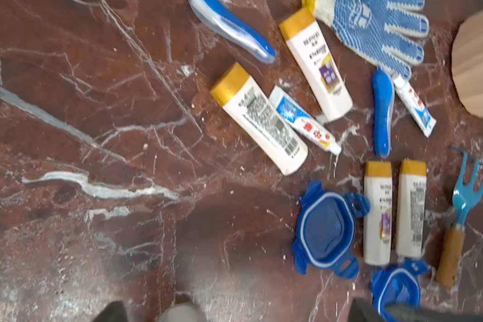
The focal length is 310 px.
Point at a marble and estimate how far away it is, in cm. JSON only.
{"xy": [33, 176], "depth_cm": 24.5}
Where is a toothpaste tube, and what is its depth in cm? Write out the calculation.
Position in the image: (310, 128)
Edge pixels: (271, 93), (338, 154)
Apparent size = sqrt((338 - 271)^2 + (154 - 93)^2) = 91 px
Actual size ≈ 10.7 cm
Depth = focal length * actual size / apparent size = 310 * 10.7 / 91 = 36.5 cm
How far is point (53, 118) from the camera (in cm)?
25.1
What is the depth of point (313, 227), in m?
0.361
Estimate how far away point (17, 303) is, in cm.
24.1
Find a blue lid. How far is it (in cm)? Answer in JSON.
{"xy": [328, 210], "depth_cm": 37.2}
